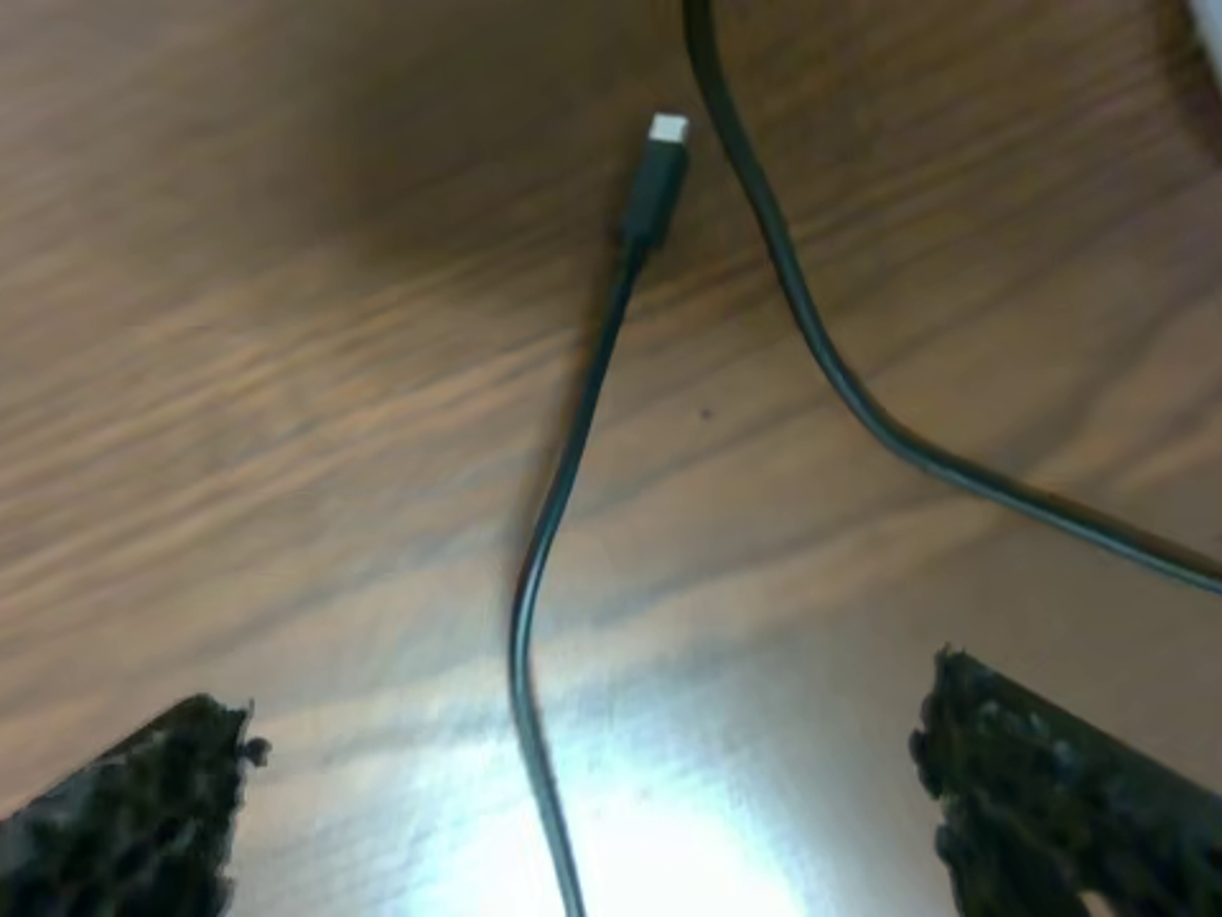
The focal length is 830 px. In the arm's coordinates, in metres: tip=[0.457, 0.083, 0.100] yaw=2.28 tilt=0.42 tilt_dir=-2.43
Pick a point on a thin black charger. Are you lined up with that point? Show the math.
Thin black charger: pixel (558, 520)
Spot straight below the gripper: (555, 588)
Error right in the image ≈ 0.000 m
Error up in the image ≈ 0.017 m
Image right, in the arm's axes = (cos(yaw), sin(yaw)) = (cos(2.28), sin(2.28)) = (-0.651, 0.759)
Image up, in the arm's axes = (-sin(yaw), cos(yaw)) = (-0.759, -0.651)
Move = error right × image right + error up × image up = 0.000 × (-0.651, 0.759) + 0.017 × (-0.759, -0.651) = (-0.013, -0.011) m
Target = tip + move = (0.457, 0.083) + (-0.013, -0.011) = (0.444, 0.072) m
Distance to move = √((-0.013)² + (-0.011)²) = 0.017 m
Lined up (within 0.02 m)? 0.017 < 0.02, so yes
